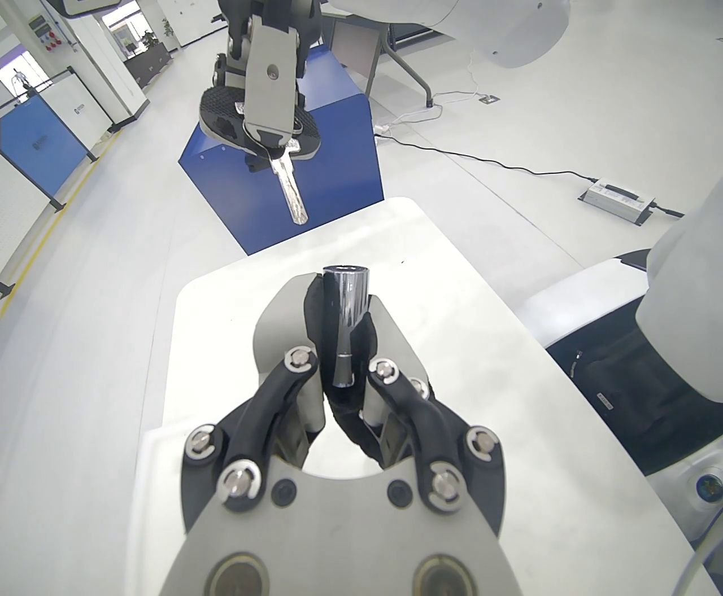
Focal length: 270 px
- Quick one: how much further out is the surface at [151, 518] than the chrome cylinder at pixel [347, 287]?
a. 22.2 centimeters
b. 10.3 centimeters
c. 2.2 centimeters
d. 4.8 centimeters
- a
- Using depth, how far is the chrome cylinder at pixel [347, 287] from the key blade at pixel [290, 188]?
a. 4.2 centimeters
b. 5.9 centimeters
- b
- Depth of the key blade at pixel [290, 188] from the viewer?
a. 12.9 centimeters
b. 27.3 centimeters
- a
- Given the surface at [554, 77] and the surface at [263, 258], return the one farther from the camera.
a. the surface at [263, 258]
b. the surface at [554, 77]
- b
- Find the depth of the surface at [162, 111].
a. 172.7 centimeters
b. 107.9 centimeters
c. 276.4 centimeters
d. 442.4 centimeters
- d
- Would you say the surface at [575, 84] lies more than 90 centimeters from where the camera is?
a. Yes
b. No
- a
